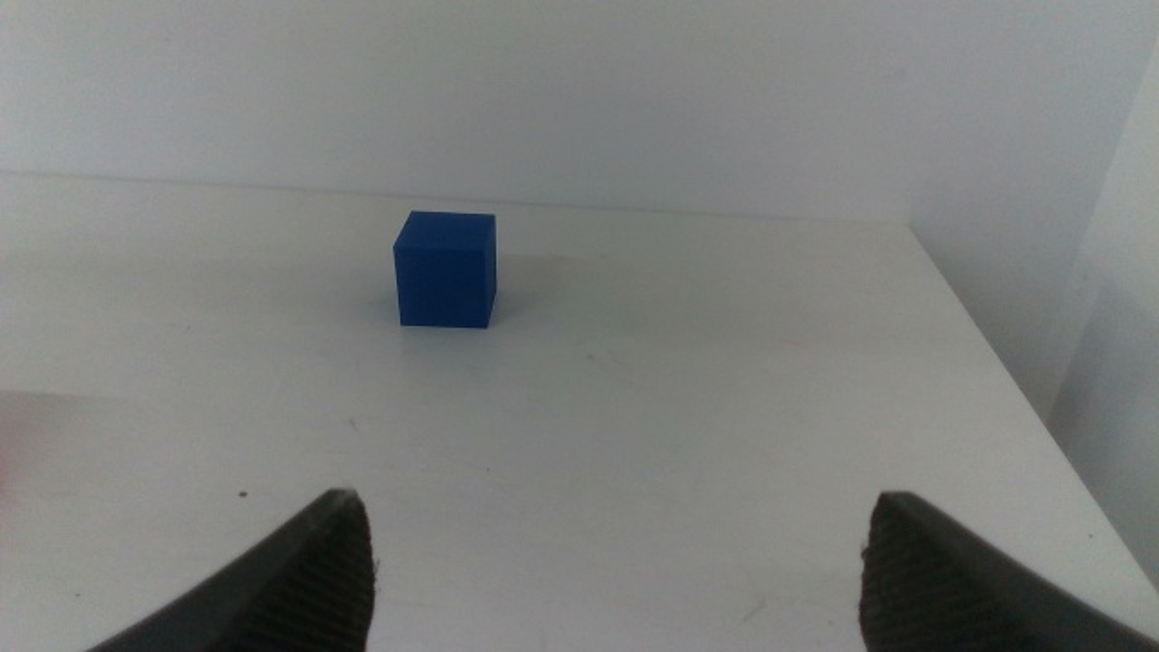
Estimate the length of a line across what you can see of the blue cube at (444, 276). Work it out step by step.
Real span ≈ 6.7 cm
Opposite edges: (444, 212), (444, 325)
Span in pixels = 325 − 212 = 113 px
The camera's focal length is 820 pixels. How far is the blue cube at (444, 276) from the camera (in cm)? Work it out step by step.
Depth = focal length × real span / span in pixels = 820 × 6.7 / 113 = 48.6 cm
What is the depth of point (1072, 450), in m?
0.629
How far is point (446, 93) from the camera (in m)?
0.616
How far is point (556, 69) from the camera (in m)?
0.602
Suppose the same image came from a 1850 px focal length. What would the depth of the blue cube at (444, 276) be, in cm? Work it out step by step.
Depth = focal length × real span / span in pixels = 1850 × 6.7 / 113 = 109.7 cm
